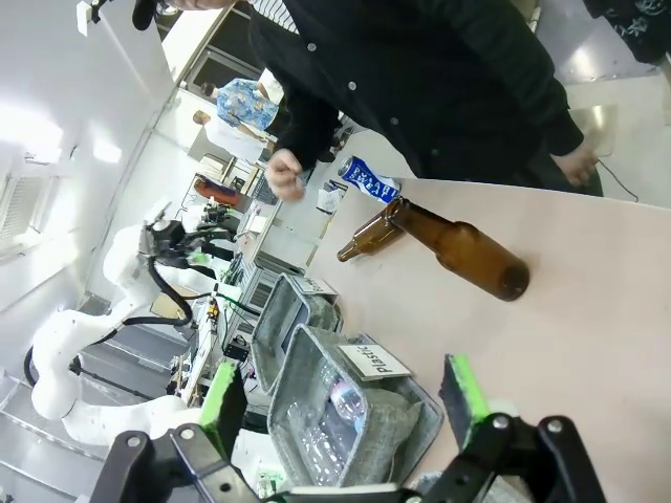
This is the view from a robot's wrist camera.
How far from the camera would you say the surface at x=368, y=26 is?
51.2 cm
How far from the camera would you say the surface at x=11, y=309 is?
261.3 cm
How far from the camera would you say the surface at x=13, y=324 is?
271.3 cm
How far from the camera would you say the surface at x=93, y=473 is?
270.5 cm
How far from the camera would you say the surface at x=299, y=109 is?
77.7 cm
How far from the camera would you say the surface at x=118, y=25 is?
242.2 cm
